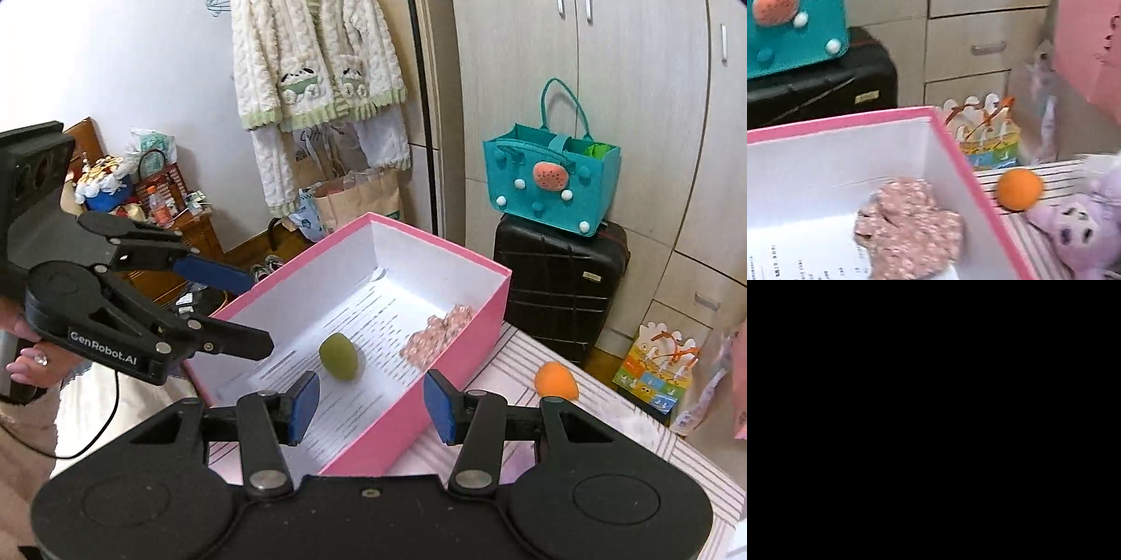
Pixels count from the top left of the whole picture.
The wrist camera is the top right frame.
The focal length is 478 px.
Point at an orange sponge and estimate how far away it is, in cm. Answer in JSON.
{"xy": [1019, 188], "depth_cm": 44.1}
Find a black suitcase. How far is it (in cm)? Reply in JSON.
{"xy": [815, 88], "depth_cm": 85.2}
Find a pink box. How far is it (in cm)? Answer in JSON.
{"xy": [973, 191], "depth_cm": 33.1}
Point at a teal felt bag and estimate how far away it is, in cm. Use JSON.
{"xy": [764, 18], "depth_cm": 72.3}
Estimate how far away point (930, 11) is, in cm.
108.7
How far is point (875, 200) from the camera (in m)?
0.416
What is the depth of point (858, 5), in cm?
100.5
